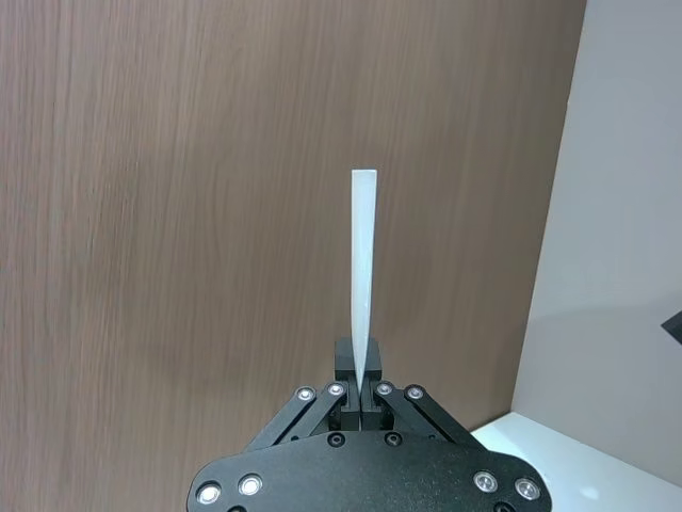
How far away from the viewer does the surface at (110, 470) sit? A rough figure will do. Maybe 32 cm.
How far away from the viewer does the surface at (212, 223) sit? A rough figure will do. Maybe 34 cm.
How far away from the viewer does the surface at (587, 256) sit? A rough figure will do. Maybe 74 cm.
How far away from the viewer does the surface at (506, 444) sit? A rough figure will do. Maybe 71 cm.
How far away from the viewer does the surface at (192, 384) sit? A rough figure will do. Maybe 35 cm.
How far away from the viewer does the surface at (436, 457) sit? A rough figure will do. Maybe 10 cm.
